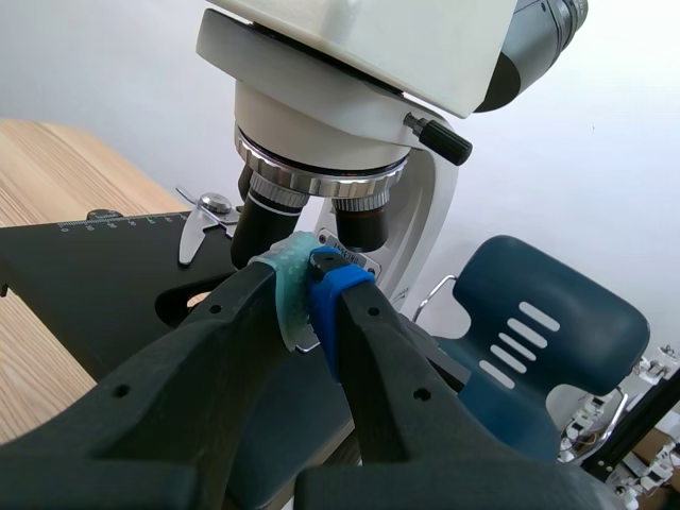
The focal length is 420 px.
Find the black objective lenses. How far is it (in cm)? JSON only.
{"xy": [363, 222], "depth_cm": 16.3}
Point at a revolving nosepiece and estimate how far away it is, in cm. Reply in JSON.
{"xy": [320, 171], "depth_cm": 13.9}
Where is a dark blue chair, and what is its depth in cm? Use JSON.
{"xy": [542, 330], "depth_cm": 105.6}
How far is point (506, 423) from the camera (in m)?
1.02
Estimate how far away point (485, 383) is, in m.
1.13
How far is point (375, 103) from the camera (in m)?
0.12
